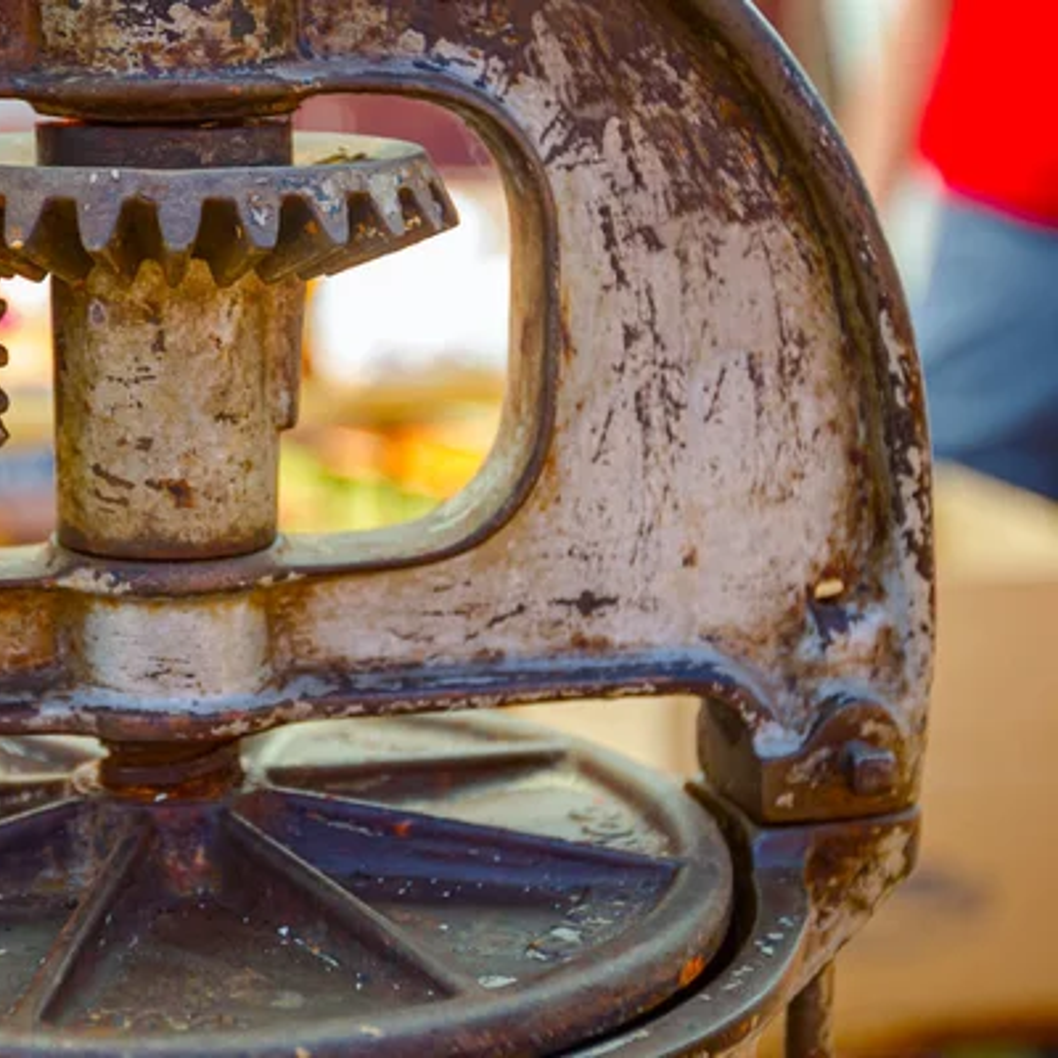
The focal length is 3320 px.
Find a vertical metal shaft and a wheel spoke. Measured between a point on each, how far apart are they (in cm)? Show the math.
Vertical metal shaft: pixel (167, 371), depth ≈ 62.7 cm
Wheel spoke: pixel (429, 845), depth ≈ 66.3 cm
Gap across the image ≈ 10.6 cm
Depth gap = 66.3 − 62.7 = 3.6 cm
Distance = √(gap across the image² + depth gap²) = √(10.6² + 3.6²) = 11.2 cm
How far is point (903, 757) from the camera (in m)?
0.670
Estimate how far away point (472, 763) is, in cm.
72.1
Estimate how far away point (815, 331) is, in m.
0.655
